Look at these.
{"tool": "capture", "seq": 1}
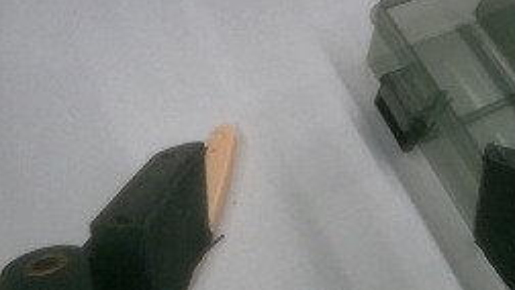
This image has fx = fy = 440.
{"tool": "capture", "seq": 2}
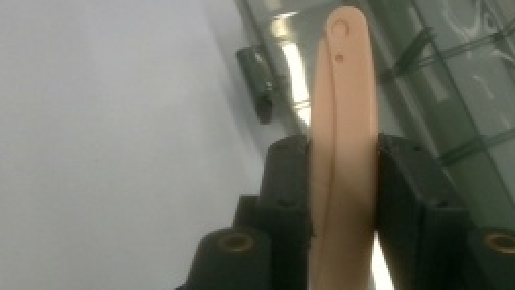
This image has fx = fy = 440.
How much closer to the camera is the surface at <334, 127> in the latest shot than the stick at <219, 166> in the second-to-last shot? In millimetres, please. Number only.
89
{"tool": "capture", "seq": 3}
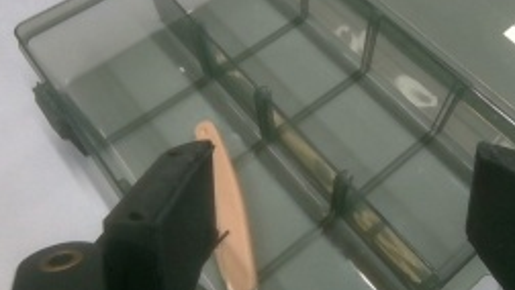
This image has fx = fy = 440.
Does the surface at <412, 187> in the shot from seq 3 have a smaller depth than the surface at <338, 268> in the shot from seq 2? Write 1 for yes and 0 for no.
0
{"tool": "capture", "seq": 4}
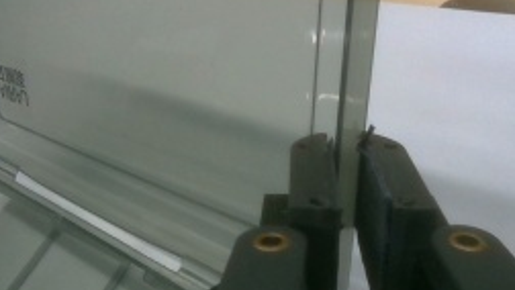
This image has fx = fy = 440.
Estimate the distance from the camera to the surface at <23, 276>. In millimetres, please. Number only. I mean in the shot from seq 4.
205
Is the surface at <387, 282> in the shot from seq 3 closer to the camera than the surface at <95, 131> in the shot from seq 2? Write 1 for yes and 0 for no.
1
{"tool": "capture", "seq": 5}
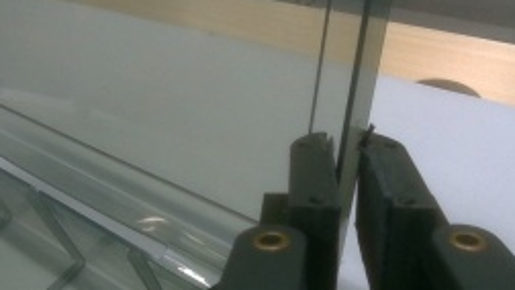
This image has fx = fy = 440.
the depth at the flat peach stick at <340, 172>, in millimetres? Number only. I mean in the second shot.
91
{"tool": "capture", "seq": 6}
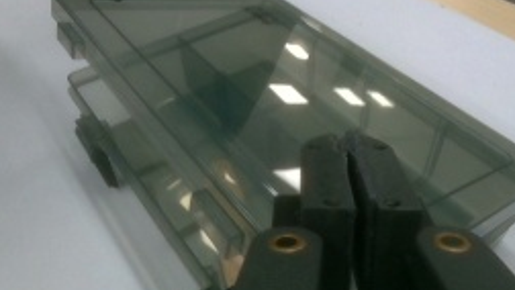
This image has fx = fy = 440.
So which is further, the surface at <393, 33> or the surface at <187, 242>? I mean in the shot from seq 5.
surface at <393, 33>
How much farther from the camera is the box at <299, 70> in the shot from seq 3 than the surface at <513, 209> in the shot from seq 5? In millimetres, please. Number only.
61
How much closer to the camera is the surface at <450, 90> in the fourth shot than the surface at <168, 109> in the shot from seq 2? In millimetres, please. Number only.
28
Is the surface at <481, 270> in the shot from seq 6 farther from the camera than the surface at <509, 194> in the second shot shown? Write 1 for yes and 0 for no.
0
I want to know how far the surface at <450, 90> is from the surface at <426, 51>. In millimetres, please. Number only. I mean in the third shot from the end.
25
